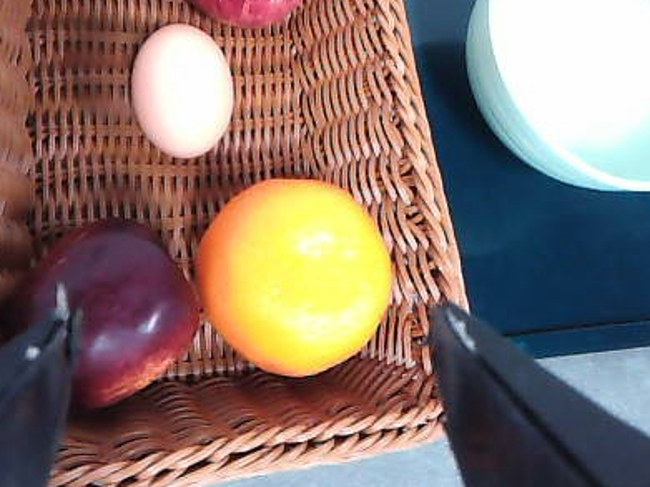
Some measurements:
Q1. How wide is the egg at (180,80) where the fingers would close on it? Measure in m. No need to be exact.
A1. 0.04

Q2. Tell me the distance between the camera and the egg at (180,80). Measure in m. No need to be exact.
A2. 0.31

